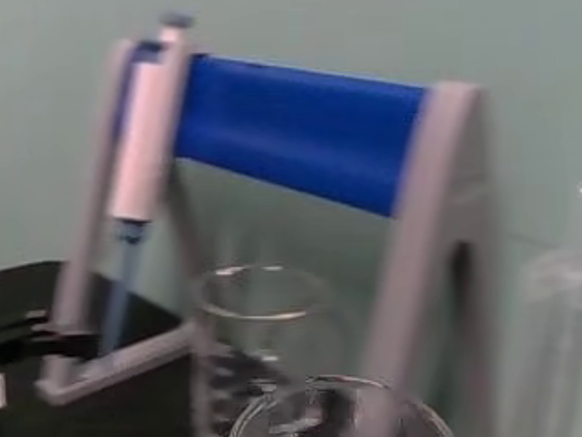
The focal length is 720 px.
From the viewpoint of this photo, pixel (546, 373) is 37 cm away.
In this image, the depth of pixel (63, 344) is roughly 38 cm.
The distance separating pixel (222, 50) and pixel (407, 132) is roughly 28 cm.
Looking through the camera, pixel (321, 401) is about 16 cm away.
Of pixel (313, 251) and pixel (407, 132), the shallower in depth is pixel (407, 132).
The difference in camera distance, pixel (222, 50) minus pixel (387, 333), is 24 cm.
